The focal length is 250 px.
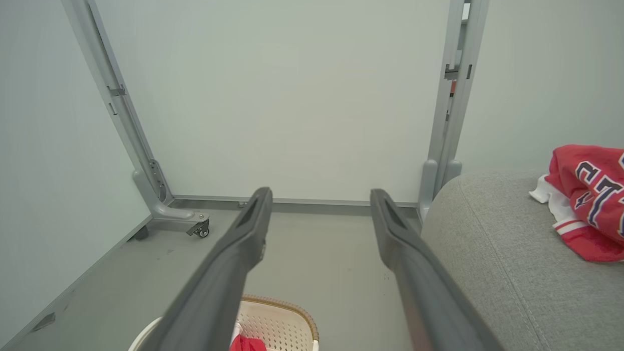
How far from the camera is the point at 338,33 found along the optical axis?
59.1 cm

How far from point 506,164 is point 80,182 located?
1.135 metres

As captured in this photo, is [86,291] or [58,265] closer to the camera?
[58,265]

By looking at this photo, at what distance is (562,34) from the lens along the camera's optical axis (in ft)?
1.667

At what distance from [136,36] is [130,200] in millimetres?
477

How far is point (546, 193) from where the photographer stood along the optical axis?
32.3 centimetres

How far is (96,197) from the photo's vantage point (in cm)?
64.7

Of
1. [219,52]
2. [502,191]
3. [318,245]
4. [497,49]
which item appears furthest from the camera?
[318,245]

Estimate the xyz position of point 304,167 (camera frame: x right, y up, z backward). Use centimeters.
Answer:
(-2.2, 2.4, -78.8)

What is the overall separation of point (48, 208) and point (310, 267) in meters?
0.647

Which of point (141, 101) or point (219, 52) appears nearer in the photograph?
point (219, 52)

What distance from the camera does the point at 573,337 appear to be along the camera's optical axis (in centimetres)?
19.4

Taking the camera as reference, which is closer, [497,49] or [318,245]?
[497,49]

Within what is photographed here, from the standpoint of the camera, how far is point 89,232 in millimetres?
633

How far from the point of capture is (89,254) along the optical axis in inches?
24.87

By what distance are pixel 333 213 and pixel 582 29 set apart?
0.791 meters

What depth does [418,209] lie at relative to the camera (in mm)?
770

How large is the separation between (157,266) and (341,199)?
0.605 meters

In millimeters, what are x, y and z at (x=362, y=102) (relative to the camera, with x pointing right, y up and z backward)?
(138, 196, -661)

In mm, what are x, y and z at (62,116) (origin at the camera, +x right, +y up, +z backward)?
(-594, 141, -560)

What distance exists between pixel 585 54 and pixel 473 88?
0.239 m

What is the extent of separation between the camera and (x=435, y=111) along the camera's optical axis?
642 mm

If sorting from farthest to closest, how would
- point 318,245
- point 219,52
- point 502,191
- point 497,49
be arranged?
1. point 318,245
2. point 219,52
3. point 497,49
4. point 502,191
